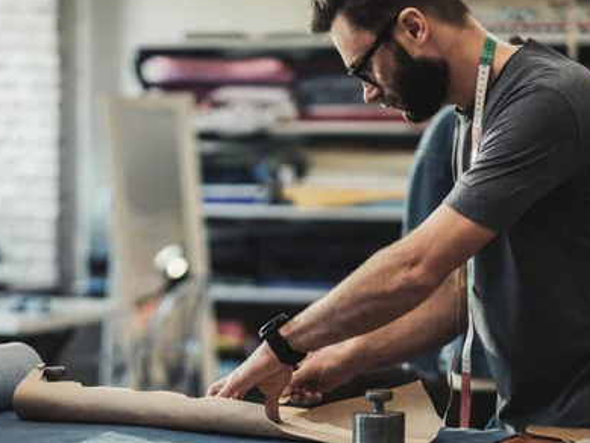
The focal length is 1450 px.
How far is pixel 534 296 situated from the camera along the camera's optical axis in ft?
8.23

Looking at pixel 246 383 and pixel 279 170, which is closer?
pixel 246 383

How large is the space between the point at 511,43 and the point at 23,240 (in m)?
4.48

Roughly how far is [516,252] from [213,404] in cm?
64

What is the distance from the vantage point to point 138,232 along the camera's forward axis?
6119 millimetres

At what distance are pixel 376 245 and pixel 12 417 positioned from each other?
445 centimetres

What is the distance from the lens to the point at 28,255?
7071 mm

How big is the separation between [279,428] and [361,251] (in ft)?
14.6

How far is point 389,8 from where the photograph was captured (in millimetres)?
2607

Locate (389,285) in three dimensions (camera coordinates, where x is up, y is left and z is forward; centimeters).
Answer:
(-11, -15, 238)

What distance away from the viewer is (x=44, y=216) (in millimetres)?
7047

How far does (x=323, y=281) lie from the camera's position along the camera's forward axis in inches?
260

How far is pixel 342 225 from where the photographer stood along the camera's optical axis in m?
6.89

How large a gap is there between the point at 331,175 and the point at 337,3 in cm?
403

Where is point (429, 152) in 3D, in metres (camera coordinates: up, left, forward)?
(0.18, -0.35, 3.82)

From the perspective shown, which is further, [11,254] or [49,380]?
[11,254]

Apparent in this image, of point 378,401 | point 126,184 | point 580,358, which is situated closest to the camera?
point 378,401

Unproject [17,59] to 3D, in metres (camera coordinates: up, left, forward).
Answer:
(0.80, 1.37, 7.09)

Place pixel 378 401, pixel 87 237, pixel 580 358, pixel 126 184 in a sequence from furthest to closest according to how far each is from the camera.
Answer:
pixel 87 237 > pixel 126 184 > pixel 580 358 > pixel 378 401

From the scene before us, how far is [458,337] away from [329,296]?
0.72 meters

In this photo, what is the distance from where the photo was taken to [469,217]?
2347 mm

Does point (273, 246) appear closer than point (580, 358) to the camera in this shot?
No

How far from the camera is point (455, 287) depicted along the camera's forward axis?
9.28 ft
